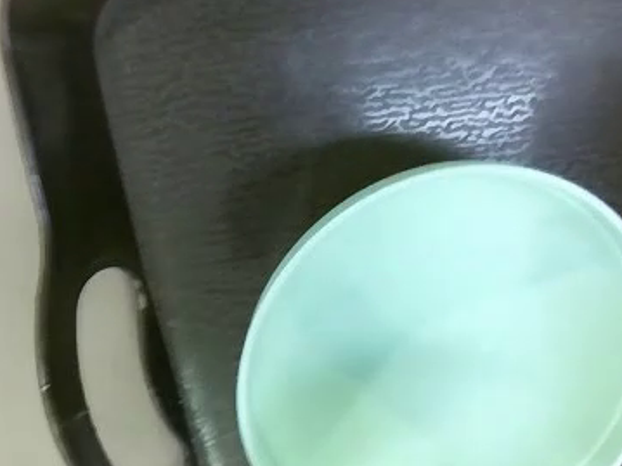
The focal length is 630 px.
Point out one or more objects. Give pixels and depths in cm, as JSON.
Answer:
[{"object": "bowl", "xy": [453, 359], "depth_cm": 19.1}]

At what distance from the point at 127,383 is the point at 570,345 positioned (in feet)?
0.474

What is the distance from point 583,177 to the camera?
0.638 ft

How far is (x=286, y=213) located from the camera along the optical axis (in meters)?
0.188

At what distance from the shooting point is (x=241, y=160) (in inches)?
7.16

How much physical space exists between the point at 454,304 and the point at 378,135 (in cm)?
5.5

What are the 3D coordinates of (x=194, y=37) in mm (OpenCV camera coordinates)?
(-32, -56, 171)

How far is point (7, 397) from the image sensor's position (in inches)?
7.57

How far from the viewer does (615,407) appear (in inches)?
6.88

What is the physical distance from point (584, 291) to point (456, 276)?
0.042 m

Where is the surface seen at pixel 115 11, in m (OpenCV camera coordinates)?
(-0.054, -0.064, 0.165)

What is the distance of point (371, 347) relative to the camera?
18.7 cm

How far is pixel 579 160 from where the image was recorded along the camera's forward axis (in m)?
0.192

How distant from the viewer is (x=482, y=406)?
0.194m
